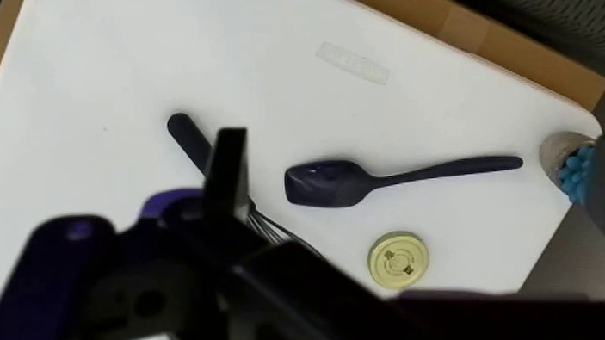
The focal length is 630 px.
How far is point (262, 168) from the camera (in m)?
0.638
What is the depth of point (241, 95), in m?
0.614
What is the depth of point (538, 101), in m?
0.666
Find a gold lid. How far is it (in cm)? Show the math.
Position in the image: (400, 254)
Edge pixels: (368, 260), (428, 260)
Size in pixels = 428 - 368 = 60 px
True size ≈ 6.6 cm
Depth = focal length * true size / size in pixels = 630 * 6.6 / 60 = 69.3 cm
